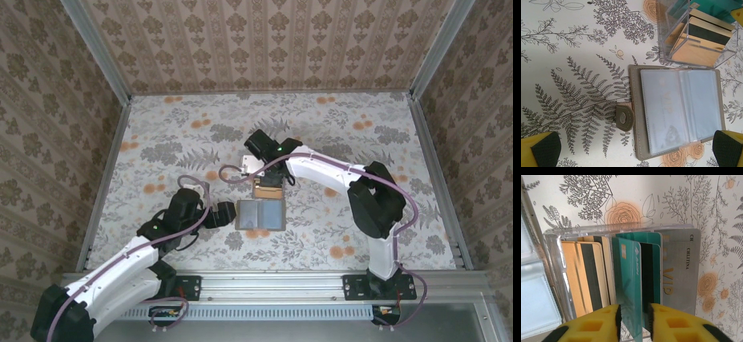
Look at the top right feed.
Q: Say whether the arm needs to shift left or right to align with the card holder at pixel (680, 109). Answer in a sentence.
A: To bring the tool in line with the card holder at pixel (680, 109), nudge it right.
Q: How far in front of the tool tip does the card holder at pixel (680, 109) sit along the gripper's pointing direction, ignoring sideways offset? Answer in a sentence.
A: The forward offset of the card holder at pixel (680, 109) from the gripper's fingertips along the gripper's pointing direction is 9.3 cm.
